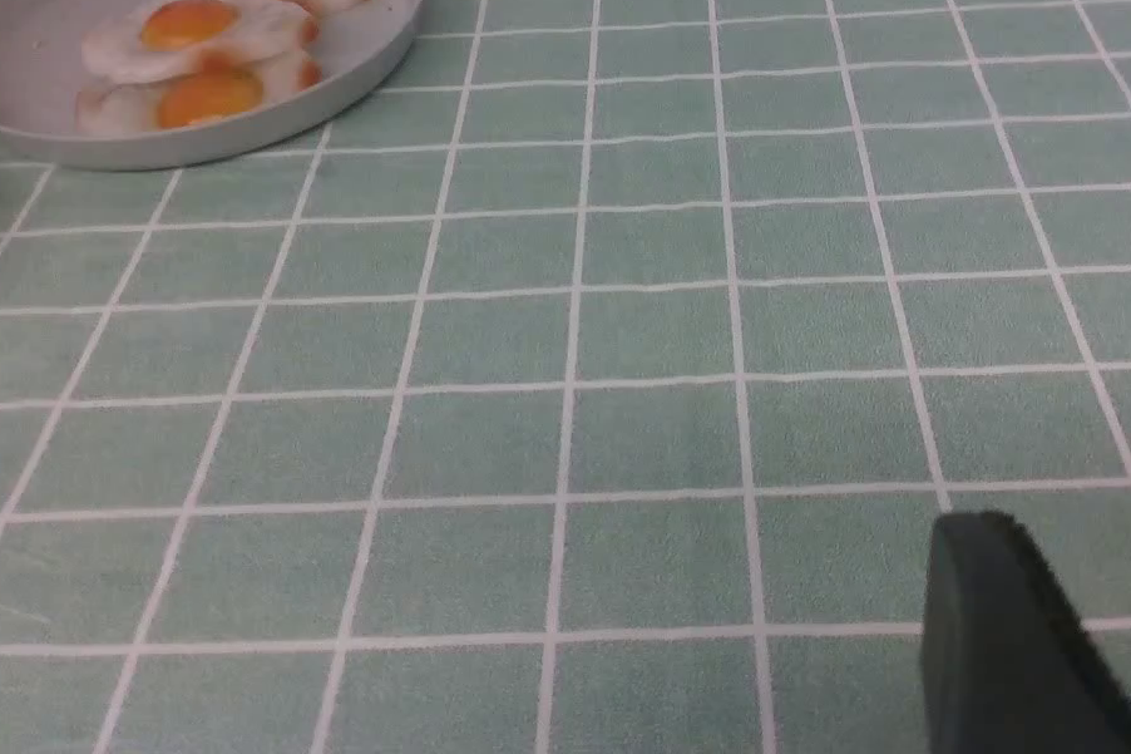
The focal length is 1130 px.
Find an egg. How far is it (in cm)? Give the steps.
Position in the image: (196, 26)
Opposite edges: (82, 53), (304, 10)
Size in the image = √((304 - 82)² + (53 - 10)²) = 226 px
Physical size ≈ 8.6 cm
Distance from the camera = focal length × physical size / size in the image = 1130 × 8.6 / 226 = 43.0 cm
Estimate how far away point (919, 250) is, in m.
0.35
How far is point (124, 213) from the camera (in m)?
0.39
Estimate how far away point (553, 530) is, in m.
0.28
